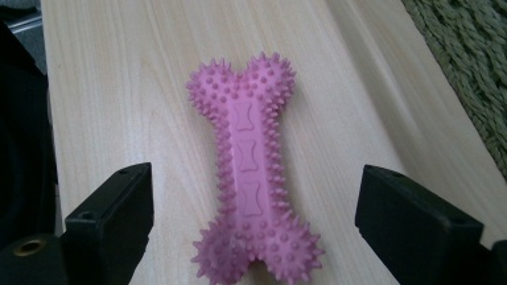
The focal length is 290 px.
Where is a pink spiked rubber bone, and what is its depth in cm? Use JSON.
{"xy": [256, 231], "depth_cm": 12.5}
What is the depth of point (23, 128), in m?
0.269
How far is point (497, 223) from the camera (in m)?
0.140
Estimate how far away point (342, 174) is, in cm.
15.6
